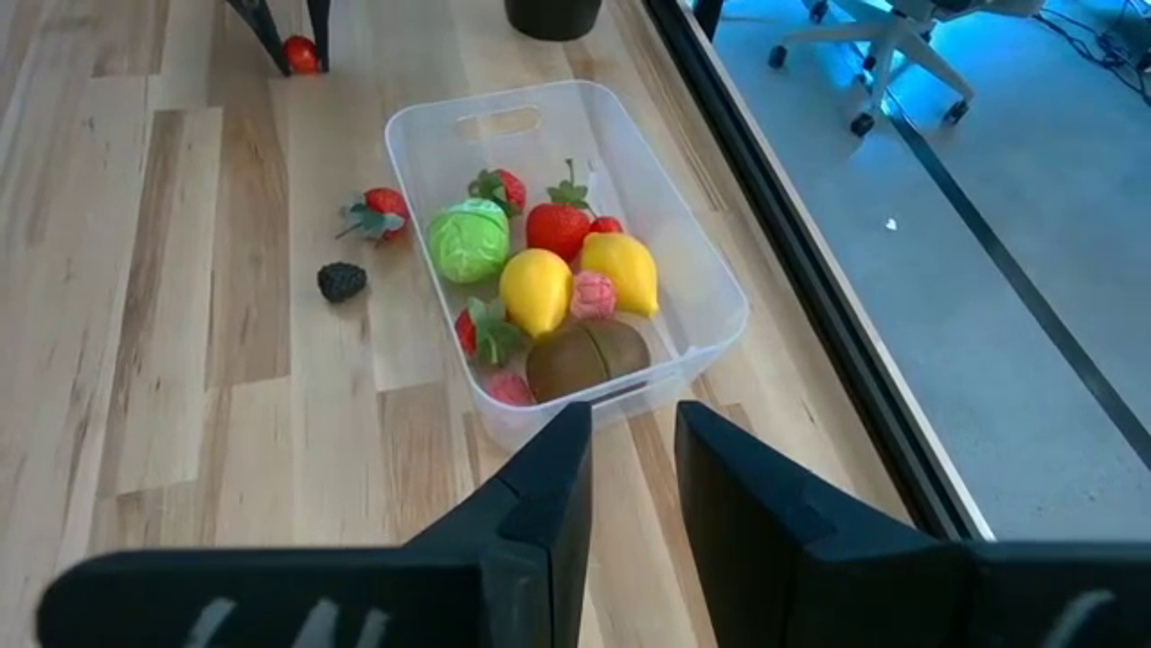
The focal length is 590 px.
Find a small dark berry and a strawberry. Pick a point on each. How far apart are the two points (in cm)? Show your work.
Small dark berry: at (342, 278), depth ≈ 33.6 cm
Strawberry: at (497, 186), depth ≈ 36.4 cm
Gap in the image plane ≈ 10.4 cm
Depth gap = 36.4 - 33.6 = 2.8 cm
Straight-line distance = √(gap in the image plane² + depth gap²) = √(10.4² + 2.8²) = 10.8 cm
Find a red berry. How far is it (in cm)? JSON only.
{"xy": [605, 224], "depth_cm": 36.1}
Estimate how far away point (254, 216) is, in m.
0.37
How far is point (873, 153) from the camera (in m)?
1.79
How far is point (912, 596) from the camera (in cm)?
4.1
